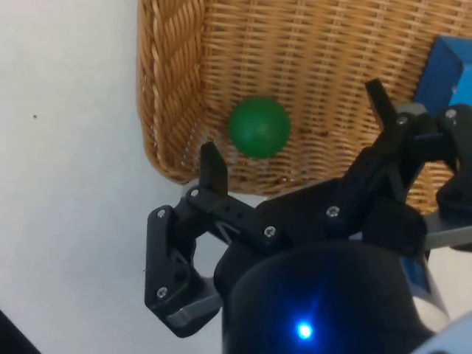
true width of the green ball: 4.5 cm
the woven basket depth (from camera): 27.7 cm
the blue cube distance from lens: 27.2 cm
